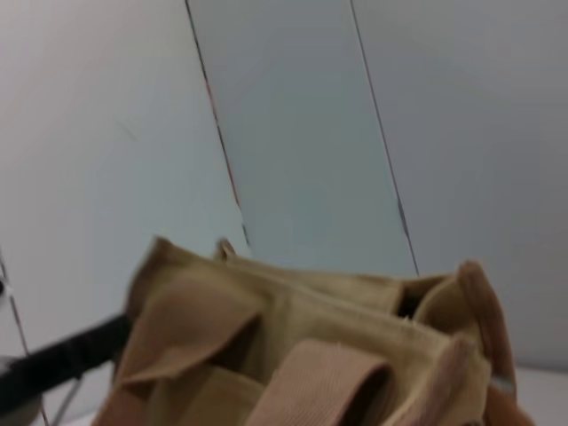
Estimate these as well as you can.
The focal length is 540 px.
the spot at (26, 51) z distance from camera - 81.8 cm
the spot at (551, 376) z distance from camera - 58.4 cm
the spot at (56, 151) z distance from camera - 83.1 cm
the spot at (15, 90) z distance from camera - 80.6 cm
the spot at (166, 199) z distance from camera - 92.0 cm
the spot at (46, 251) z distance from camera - 81.7 cm
